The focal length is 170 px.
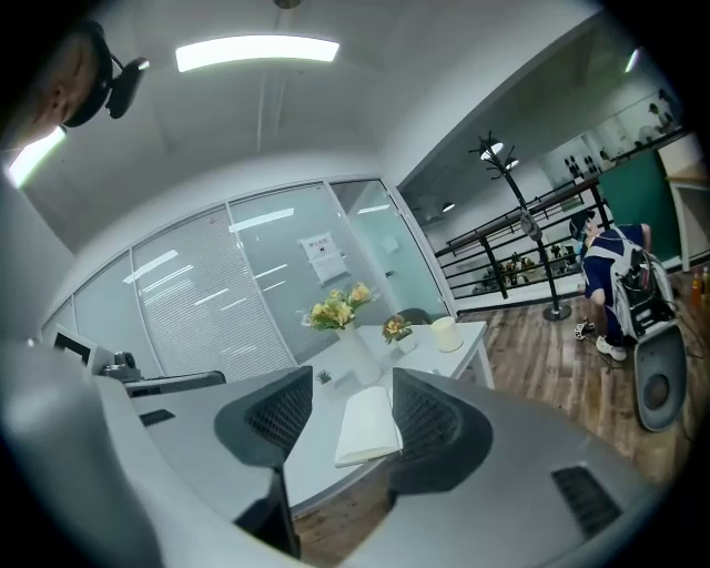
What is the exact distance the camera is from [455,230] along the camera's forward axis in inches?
170.37

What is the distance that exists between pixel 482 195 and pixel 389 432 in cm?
520.0

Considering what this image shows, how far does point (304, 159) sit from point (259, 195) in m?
0.806

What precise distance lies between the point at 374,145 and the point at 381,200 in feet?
3.385

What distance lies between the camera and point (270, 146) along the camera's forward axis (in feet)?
5.193

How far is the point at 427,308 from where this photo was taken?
2.404 meters

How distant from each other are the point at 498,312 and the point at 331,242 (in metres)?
2.084

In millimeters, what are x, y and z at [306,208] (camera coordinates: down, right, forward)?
(-829, -482, 1636)

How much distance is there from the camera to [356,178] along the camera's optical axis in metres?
1.993

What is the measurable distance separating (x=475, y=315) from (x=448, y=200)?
140.60 inches

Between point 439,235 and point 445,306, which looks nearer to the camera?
point 445,306

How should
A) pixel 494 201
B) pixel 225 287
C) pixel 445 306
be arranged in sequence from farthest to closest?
pixel 494 201 → pixel 445 306 → pixel 225 287

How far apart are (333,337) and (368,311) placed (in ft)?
1.480

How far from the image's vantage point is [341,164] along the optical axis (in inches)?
76.64

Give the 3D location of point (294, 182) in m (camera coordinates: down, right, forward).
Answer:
(-1.144, -0.636, 1.612)

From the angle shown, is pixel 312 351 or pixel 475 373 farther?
pixel 312 351

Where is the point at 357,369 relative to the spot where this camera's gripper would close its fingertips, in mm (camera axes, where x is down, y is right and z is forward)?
(240, 26, 444)

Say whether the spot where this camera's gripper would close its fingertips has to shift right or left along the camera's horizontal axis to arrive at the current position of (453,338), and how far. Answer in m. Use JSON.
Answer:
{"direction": "right", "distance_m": 0.330}

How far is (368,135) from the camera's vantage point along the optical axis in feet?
7.183

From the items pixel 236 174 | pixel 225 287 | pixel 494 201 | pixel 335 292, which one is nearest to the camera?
pixel 335 292

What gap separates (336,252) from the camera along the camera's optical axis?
5.429 feet

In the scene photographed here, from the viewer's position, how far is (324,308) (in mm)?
493

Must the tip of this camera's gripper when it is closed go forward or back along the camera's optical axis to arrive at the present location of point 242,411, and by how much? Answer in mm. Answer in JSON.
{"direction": "back", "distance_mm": 58}

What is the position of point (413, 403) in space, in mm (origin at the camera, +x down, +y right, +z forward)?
(72, 37, 87)

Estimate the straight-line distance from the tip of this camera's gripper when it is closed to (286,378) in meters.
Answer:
0.038

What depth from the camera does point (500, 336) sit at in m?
1.231
